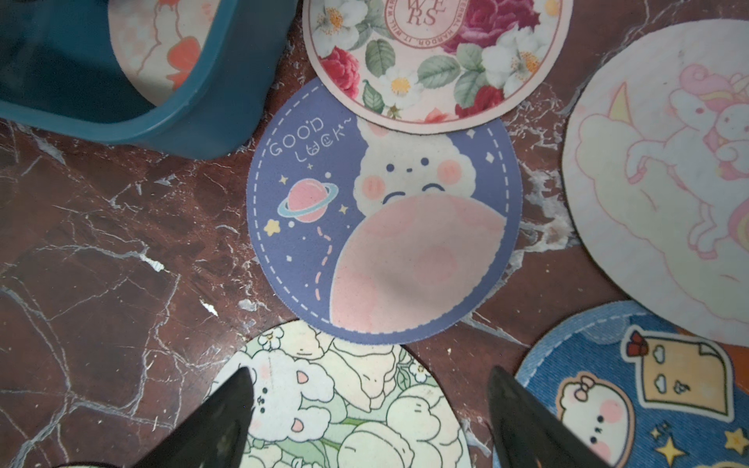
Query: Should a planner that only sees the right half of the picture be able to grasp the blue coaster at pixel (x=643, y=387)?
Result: yes
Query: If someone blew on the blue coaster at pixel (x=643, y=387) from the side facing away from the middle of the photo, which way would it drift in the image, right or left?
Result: left
